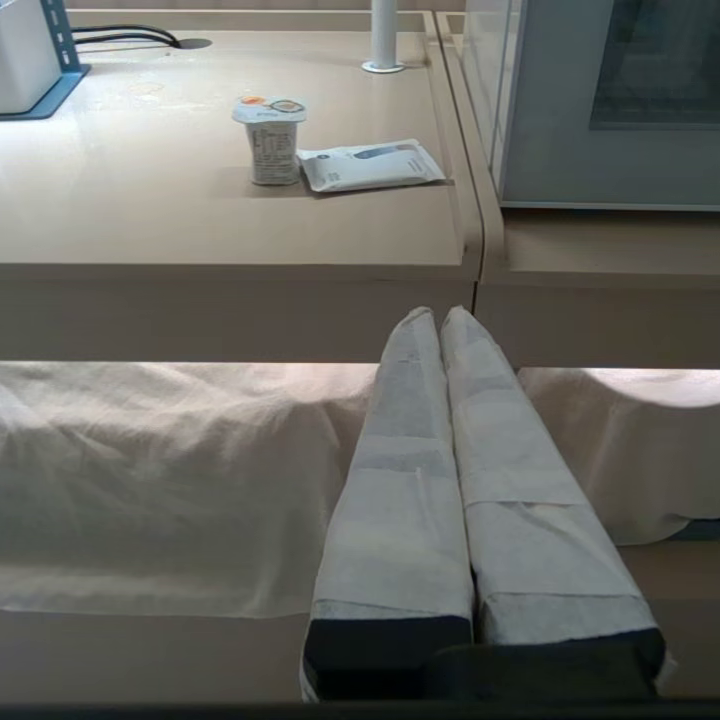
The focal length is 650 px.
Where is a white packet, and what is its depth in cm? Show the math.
Location: (393, 163)
Edges: (306, 172), (433, 159)
Size in the image = √((433 − 306)² + (172 − 159)²) = 128 px
Actual size ≈ 12.1 cm
Depth = focal length × actual size ÷ size in the image = 650 × 12.1 ÷ 128 = 61.4 cm
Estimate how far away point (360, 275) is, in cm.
48.8
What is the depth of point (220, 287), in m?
0.494
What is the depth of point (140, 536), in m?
0.820
